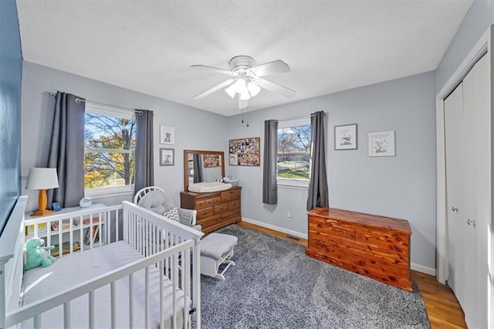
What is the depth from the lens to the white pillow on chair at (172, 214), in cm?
268.8
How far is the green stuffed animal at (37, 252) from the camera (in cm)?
153.2
